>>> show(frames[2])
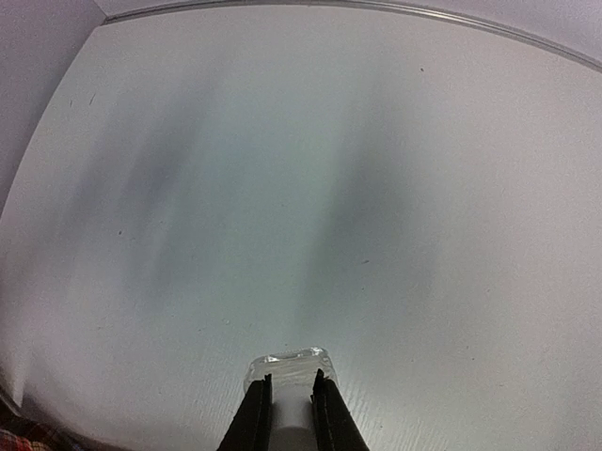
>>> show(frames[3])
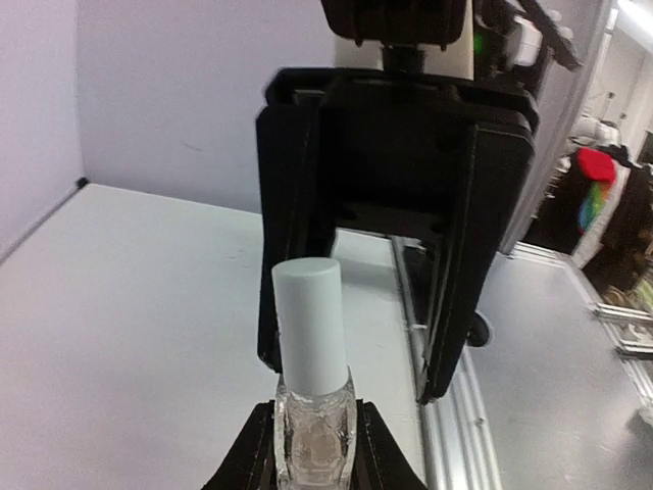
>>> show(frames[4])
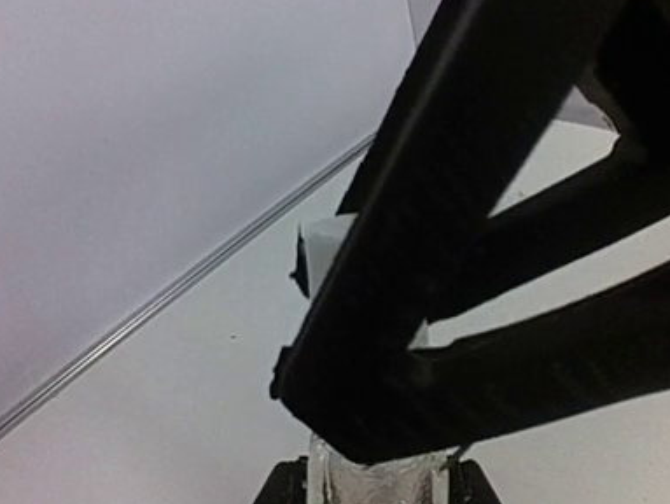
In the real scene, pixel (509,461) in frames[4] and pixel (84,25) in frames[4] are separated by 0.508 metres, point to point.
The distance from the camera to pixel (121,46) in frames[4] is 0.528 metres.
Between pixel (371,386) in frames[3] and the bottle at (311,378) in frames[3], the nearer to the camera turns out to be the bottle at (311,378) in frames[3].
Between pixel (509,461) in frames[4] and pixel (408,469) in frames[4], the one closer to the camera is pixel (408,469) in frames[4].
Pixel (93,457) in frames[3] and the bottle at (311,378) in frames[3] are 0.370 metres apart.
